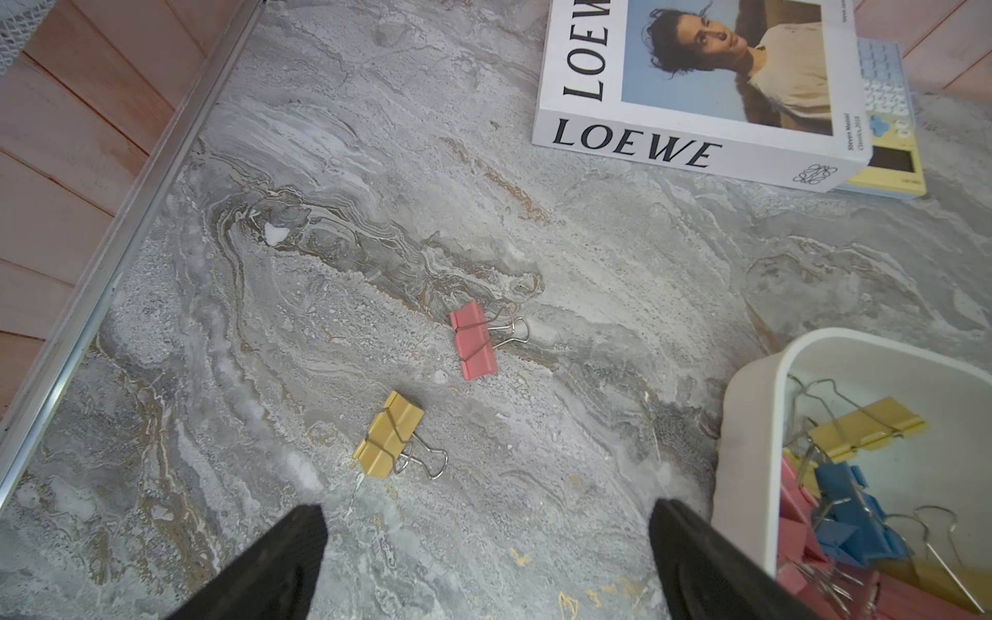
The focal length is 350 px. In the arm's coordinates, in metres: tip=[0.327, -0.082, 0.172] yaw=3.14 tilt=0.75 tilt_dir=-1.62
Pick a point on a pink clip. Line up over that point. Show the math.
Pink clip: pixel (476, 339)
Where the gripper would land: (477, 458)
Offset right in the image: about -0.002 m
Offset up in the image: about 0.078 m
Image right, in the arm's axes = (cos(yaw), sin(yaw)) = (cos(3.14), sin(3.14)) = (-1.000, 0.002)
Image up, in the arm's axes = (-sin(yaw), cos(yaw)) = (-0.002, -1.000)
Move = offset right * image right + offset up * image up = -0.002 * (-1.000, 0.002) + 0.078 * (-0.002, -1.000) = (0.002, -0.078) m
New position = tip + move = (0.327, -0.082) + (0.002, -0.078) = (0.329, -0.160) m
Length of the move = sqrt(0.002^2 + (-0.078)^2) = 0.078 m
Lined up before moving (within 0.02 m)? 0.078 >= 0.02, so no
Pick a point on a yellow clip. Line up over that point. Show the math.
Yellow clip: pixel (389, 434)
Where the gripper would land: (477, 458)
Offset right in the image: about -0.059 m
Offset up in the image: about 0.016 m
Image right, in the arm's axes = (cos(yaw), sin(yaw)) = (cos(3.14), sin(3.14)) = (-1.000, 0.002)
Image up, in the arm's axes = (-sin(yaw), cos(yaw)) = (-0.002, -1.000)
Move = offset right * image right + offset up * image up = -0.059 * (-1.000, 0.002) + 0.016 * (-0.002, -1.000) = (0.059, -0.016) m
New position = tip + move = (0.327, -0.082) + (0.059, -0.016) = (0.386, -0.098) m
Length of the move = sqrt(0.059^2 + (-0.016)^2) = 0.061 m
Lined up before moving (within 0.02 m)? 0.061 >= 0.02, so no
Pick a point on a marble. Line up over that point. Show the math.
Marble: pixel (376, 215)
Where the gripper would land: (477, 458)
Offset right in the image: about -0.086 m
Offset up in the image: about 0.181 m
Image right, in the arm's axes = (cos(yaw), sin(yaw)) = (cos(3.14), sin(3.14)) = (-1.000, 0.002)
Image up, in the arm's axes = (-sin(yaw), cos(yaw)) = (-0.002, -1.000)
Move = offset right * image right + offset up * image up = -0.086 * (-1.000, 0.002) + 0.181 * (-0.002, -1.000) = (0.086, -0.181) m
New position = tip + move = (0.327, -0.082) + (0.086, -0.181) = (0.413, -0.263) m
Length of the move = sqrt(0.086^2 + (-0.181)^2) = 0.200 m
Lined up before moving (within 0.02 m)? 0.200 >= 0.02, so no
